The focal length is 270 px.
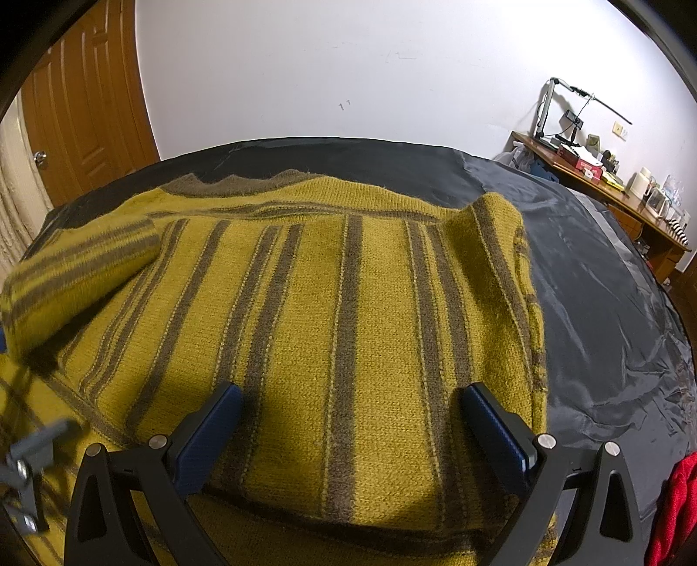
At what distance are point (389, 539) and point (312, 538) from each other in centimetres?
3.1

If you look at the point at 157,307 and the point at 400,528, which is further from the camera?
the point at 157,307

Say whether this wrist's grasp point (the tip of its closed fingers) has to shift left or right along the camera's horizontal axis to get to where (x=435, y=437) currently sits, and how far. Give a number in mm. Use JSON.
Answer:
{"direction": "right", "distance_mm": 33}

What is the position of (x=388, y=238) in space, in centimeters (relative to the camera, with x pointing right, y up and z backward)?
(2.4, 4.5, -16.9)

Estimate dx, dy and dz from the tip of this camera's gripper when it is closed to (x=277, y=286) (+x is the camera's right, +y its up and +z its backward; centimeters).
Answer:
(-4.2, 4.9, -1.8)

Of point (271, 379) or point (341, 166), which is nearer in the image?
point (271, 379)

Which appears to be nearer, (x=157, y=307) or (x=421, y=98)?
(x=157, y=307)

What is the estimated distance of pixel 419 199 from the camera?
0.222 m

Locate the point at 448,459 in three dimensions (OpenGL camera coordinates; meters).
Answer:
(0.039, -0.061, -0.092)

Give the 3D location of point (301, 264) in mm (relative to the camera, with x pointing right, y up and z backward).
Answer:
(-30, 26, -158)

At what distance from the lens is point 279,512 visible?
0.267ft

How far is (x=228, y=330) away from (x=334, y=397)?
6.4cm

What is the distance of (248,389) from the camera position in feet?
0.363

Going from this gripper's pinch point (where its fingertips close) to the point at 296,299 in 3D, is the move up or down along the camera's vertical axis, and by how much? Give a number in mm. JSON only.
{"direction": "up", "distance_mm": 41}

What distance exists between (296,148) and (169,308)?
271 millimetres

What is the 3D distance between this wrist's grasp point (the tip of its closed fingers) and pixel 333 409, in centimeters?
2.6

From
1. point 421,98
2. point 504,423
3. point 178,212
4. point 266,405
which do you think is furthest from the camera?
point 421,98

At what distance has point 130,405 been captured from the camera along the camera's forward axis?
0.318ft

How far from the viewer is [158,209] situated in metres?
0.214

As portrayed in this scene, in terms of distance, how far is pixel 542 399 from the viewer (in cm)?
9.2

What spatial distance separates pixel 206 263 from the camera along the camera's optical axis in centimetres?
15.8

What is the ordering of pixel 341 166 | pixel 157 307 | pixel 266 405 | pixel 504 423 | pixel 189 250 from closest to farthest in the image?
pixel 504 423 < pixel 266 405 < pixel 157 307 < pixel 189 250 < pixel 341 166

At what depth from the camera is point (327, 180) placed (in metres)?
0.223

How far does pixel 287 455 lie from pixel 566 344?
17.0cm

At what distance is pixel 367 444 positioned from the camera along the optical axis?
0.313 ft

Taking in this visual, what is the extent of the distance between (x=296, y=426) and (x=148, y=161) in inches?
81.38

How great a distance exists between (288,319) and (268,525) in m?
0.099
